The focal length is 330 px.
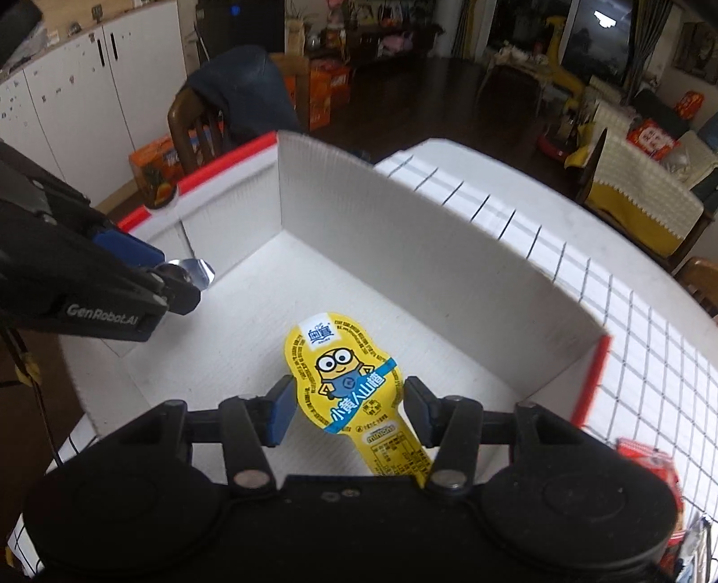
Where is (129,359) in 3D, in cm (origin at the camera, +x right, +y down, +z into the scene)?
(-18.6, 4.4, 23.4)

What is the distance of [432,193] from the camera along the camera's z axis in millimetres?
371

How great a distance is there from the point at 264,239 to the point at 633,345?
1.345 ft

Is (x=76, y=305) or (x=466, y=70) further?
(x=466, y=70)

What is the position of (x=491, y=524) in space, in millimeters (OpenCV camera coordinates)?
(23, 35, 42)

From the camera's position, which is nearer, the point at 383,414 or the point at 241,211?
the point at 383,414

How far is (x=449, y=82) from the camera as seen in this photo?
261.1cm

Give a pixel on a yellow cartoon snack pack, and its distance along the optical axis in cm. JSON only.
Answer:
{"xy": [343, 372], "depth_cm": 15.5}

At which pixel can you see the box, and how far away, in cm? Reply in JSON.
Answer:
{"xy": [404, 250], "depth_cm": 23.6}

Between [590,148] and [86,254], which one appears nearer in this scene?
[86,254]

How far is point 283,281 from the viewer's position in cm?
28.5

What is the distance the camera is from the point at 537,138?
2.057m

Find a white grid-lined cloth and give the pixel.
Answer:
[650, 340]

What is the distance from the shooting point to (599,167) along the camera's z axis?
1.264 meters

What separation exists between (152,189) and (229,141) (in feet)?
3.275

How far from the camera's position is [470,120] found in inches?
81.79

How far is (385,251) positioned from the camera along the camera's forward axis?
248 millimetres

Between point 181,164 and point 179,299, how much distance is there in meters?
0.548

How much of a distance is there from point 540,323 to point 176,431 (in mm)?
199

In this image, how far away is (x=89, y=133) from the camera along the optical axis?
104.3cm
